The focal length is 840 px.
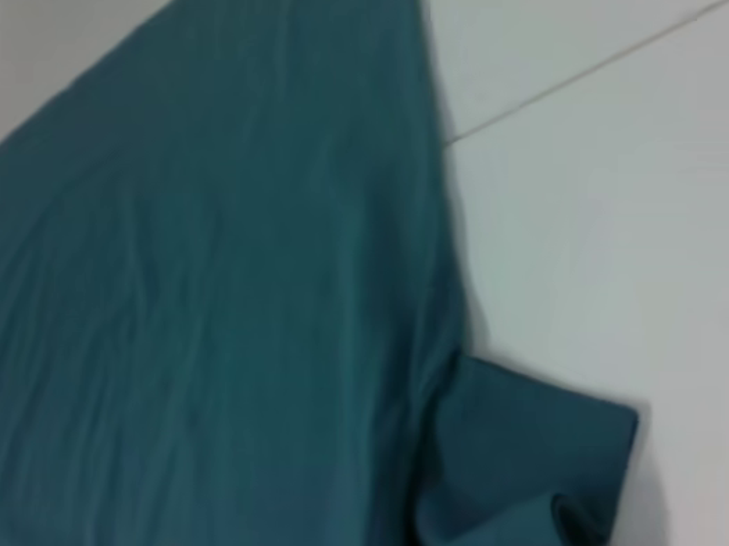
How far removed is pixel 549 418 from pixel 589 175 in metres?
0.11

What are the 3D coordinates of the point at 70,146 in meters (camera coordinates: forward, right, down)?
(0.724, -0.253, -0.109)

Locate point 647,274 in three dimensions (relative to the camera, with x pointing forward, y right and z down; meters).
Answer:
(0.325, 0.108, 0.001)

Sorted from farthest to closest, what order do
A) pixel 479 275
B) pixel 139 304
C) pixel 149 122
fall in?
pixel 149 122 → pixel 139 304 → pixel 479 275

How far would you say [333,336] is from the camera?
40.9cm

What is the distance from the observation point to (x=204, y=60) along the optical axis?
63.7cm

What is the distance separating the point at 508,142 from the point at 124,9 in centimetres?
52.5

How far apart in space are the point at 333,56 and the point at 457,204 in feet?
0.57

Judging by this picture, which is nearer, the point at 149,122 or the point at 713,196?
the point at 713,196

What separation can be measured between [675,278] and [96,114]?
54.6 centimetres

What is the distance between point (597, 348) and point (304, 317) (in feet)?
0.52

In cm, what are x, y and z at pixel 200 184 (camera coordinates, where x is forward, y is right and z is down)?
(55.8, -10.9, -5.9)

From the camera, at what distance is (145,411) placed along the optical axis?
478 mm

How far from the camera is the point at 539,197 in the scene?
1.228 feet

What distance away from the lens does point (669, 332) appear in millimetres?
310

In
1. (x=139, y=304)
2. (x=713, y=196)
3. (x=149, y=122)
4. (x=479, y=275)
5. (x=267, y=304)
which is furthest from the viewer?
(x=149, y=122)

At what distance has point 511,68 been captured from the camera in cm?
42.2

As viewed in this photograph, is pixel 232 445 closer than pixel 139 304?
Yes

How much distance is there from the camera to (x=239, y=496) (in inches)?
15.77

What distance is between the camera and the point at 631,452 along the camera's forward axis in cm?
29.9

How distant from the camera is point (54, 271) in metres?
0.63

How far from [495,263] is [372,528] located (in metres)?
0.12

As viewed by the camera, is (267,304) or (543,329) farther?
(267,304)
